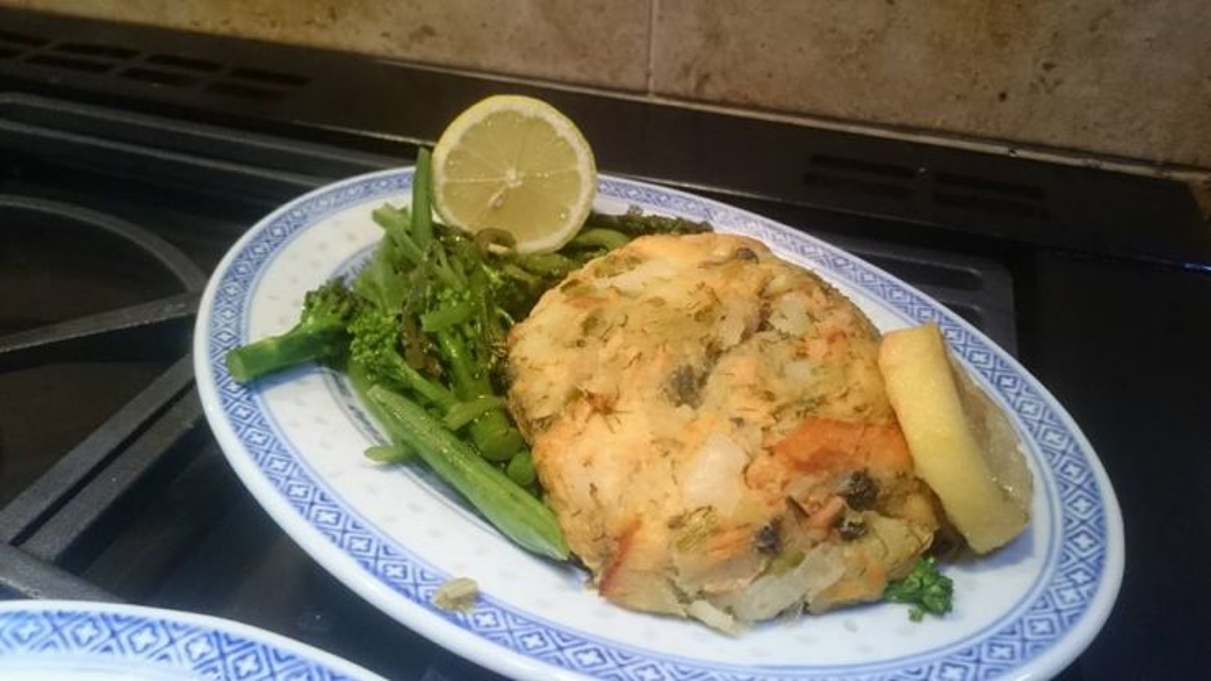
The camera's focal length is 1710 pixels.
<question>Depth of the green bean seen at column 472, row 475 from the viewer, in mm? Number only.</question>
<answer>468</answer>
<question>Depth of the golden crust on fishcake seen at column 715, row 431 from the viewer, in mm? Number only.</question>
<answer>451</answer>
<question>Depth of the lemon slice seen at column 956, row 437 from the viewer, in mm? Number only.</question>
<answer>442</answer>
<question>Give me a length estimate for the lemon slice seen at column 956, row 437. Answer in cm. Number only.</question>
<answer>6.2</answer>
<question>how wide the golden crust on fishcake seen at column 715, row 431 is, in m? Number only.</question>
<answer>0.118</answer>
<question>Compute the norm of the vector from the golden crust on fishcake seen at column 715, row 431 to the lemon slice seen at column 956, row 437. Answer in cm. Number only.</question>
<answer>6.2</answer>
